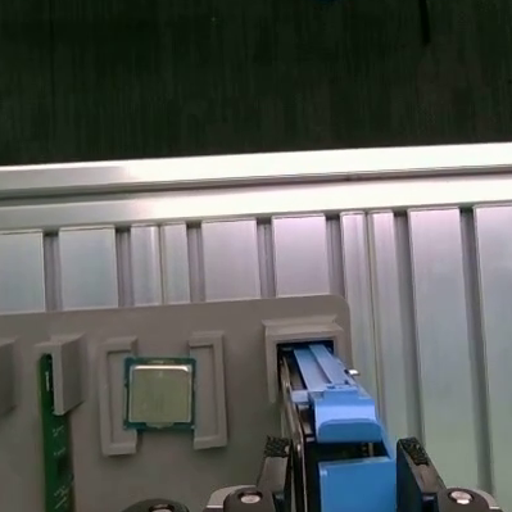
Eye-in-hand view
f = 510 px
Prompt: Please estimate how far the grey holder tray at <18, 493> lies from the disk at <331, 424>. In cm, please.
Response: 22.2cm

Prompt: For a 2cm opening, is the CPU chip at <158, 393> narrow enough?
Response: No

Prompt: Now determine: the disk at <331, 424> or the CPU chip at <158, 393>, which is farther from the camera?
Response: The CPU chip

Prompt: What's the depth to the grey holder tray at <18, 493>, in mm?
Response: 267mm

